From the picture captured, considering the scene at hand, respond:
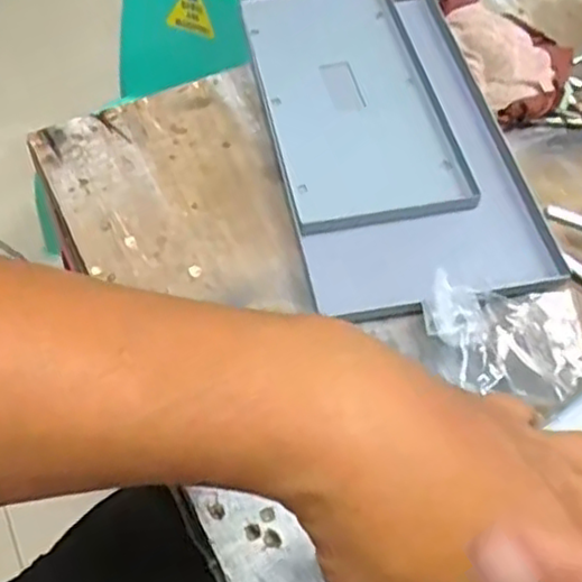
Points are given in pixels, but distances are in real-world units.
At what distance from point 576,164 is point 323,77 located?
0.197 metres

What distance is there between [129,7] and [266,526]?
36.19 inches

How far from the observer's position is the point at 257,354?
0.227 meters

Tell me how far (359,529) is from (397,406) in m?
0.037

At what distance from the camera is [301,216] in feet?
1.589

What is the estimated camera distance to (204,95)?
550mm

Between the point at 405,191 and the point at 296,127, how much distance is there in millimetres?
94

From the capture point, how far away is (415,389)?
23.3 centimetres

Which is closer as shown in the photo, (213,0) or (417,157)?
(417,157)

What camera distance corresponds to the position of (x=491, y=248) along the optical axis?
502mm

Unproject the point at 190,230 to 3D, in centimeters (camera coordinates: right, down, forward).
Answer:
(-6.5, -3.9, 48.3)

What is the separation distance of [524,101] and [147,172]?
27.4 cm

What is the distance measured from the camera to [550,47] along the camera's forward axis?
1.930ft

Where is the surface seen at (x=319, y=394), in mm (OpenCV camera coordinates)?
(8, 30, 220)

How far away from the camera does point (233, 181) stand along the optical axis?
1.670ft

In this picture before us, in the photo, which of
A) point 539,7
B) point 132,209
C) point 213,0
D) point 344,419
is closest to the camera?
point 344,419

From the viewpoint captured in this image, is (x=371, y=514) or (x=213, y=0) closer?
(x=371, y=514)

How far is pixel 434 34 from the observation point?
586 millimetres

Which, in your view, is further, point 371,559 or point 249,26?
point 249,26

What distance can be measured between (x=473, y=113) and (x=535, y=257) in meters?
0.118

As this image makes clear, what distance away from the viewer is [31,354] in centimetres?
22.6

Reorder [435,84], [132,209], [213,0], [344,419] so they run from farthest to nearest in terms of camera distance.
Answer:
[213,0], [435,84], [132,209], [344,419]

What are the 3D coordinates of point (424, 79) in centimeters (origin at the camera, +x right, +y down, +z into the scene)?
(10.2, -16.1, 56.7)
